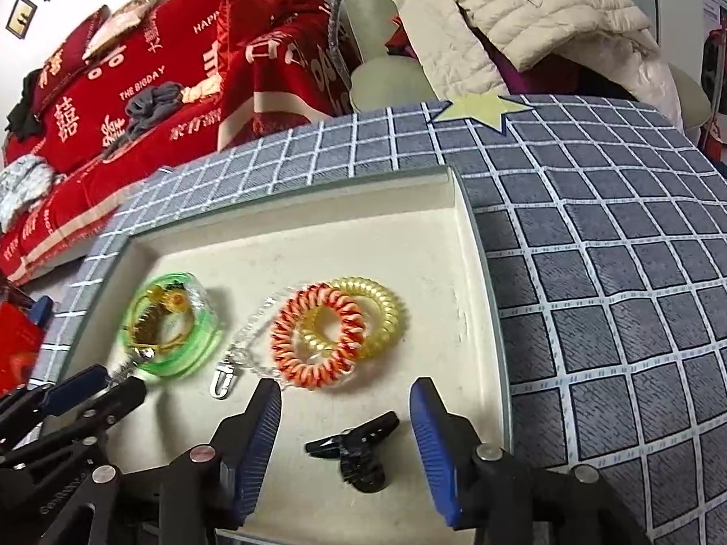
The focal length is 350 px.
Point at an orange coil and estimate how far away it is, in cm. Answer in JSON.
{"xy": [301, 374], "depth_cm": 16.0}
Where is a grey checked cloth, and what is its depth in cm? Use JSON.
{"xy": [631, 329], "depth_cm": 13.8}
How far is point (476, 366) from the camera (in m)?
0.157
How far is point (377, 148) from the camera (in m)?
0.302
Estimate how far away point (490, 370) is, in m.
0.139
